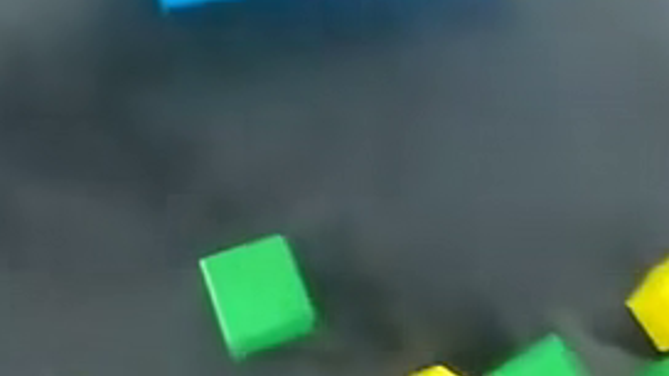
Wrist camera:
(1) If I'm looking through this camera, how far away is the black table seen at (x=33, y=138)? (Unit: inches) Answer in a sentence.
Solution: From the lens, the black table seen at (x=33, y=138) is about 9 inches away.
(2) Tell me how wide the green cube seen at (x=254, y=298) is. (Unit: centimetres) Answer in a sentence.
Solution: From the image, the width of the green cube seen at (x=254, y=298) is estimated at 3 centimetres.
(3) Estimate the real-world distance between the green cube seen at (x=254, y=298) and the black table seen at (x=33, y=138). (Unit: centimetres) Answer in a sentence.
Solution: The real-world distance between the green cube seen at (x=254, y=298) and the black table seen at (x=33, y=138) is approximately 14 centimetres.
